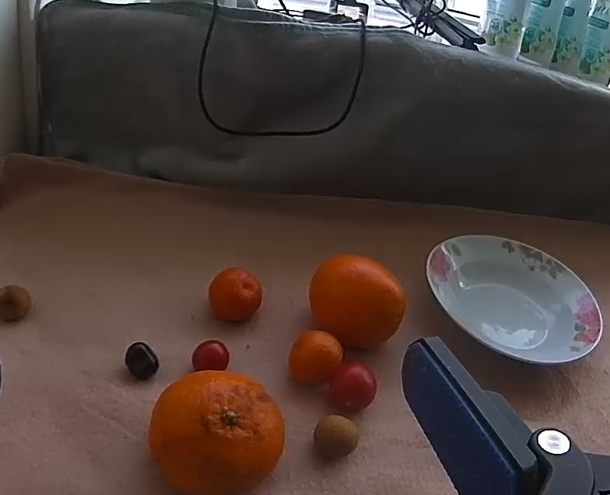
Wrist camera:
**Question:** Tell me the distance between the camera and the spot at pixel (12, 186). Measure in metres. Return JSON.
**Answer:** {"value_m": 0.427}

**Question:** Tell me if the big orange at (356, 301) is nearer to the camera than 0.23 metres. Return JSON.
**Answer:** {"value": false}

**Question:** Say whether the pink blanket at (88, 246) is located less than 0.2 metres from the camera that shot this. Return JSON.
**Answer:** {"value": false}

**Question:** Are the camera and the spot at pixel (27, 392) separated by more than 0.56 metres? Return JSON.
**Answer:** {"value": false}

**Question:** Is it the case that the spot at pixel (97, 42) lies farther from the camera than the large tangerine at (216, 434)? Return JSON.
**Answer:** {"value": true}

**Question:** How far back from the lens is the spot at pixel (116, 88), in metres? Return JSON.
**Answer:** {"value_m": 0.451}

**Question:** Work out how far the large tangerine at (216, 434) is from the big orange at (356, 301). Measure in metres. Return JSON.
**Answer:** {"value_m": 0.150}

